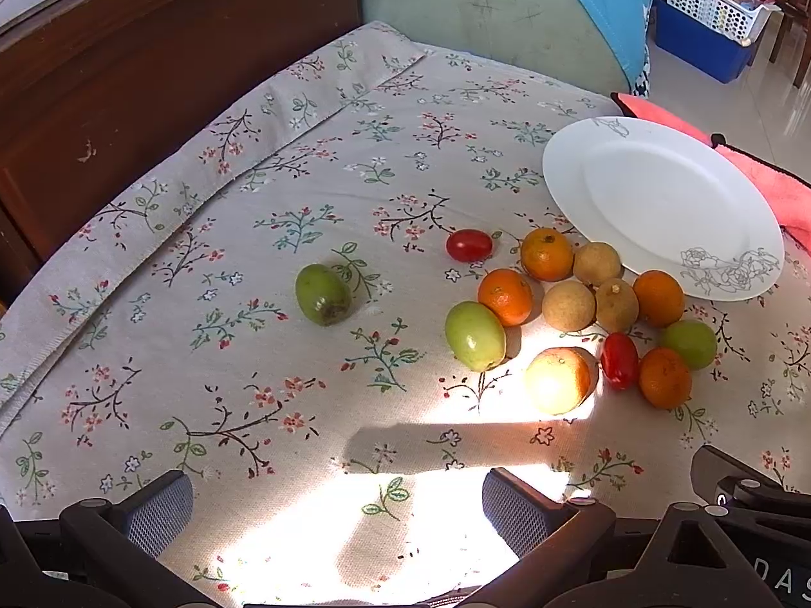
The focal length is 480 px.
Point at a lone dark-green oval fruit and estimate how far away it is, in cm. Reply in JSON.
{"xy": [324, 293], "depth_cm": 24.6}
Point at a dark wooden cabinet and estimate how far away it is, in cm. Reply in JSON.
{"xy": [145, 64], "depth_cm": 26.2}
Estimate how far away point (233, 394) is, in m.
0.24
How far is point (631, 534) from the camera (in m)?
0.08
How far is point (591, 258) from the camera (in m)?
0.24
